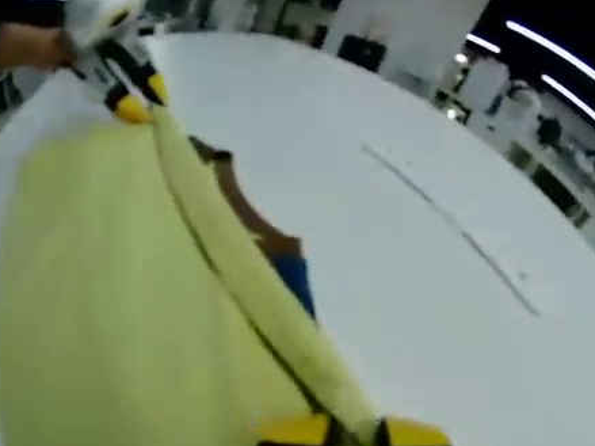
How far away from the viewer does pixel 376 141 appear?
39.1 cm

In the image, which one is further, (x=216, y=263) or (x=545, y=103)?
(x=545, y=103)

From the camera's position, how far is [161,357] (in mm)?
114

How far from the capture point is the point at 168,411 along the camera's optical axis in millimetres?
96

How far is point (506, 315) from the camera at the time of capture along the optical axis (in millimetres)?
190

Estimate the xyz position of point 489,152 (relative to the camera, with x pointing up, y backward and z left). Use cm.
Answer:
(23.2, -66.1, -52.2)

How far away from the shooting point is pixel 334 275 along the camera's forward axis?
0.18 meters

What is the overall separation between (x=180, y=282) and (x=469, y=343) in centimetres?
19.3

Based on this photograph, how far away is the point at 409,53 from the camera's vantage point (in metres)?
2.18

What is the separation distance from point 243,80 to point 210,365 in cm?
51.6

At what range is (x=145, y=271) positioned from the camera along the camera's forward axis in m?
0.15

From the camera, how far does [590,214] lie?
1215 mm

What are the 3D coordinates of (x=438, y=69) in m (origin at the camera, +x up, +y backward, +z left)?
(1.386, -1.976, -1.084)

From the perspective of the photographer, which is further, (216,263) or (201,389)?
(216,263)

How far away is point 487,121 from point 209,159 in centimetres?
220.1

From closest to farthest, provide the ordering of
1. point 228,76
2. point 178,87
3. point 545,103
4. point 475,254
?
point 475,254
point 178,87
point 228,76
point 545,103

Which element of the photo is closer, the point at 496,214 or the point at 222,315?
the point at 222,315

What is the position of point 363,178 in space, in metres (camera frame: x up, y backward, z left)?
(0.048, -0.293, -0.068)

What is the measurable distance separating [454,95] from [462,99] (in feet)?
0.25

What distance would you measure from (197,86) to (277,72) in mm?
243

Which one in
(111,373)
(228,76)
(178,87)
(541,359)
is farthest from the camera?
(228,76)

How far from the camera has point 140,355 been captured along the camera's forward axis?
112mm

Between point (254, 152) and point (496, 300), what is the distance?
271 millimetres
